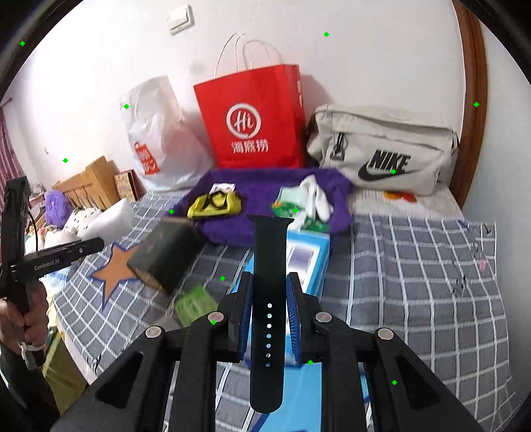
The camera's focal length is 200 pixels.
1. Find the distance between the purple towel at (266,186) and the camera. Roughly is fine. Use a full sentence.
Measured from the camera, the purple towel at (266,186) is 47 cm away.
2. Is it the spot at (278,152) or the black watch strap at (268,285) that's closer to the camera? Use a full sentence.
Between the spot at (278,152) and the black watch strap at (268,285), the one closer to the camera is the black watch strap at (268,285).
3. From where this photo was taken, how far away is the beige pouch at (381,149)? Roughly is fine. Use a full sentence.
The range from the camera to the beige pouch at (381,149) is 35 cm.
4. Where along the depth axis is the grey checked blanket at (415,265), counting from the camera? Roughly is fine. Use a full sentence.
The grey checked blanket at (415,265) appears at a camera distance of 26 cm.
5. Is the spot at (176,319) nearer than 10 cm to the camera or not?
no
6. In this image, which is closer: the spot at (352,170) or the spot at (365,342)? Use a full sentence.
Of the spot at (352,170) and the spot at (365,342), nearest the camera position is the spot at (365,342).
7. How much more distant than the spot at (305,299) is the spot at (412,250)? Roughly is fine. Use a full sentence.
Behind the spot at (305,299), at a greater camera distance, sits the spot at (412,250), by 19 cm.
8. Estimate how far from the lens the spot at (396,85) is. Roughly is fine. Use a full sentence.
From the lens, the spot at (396,85) is about 35 cm away.
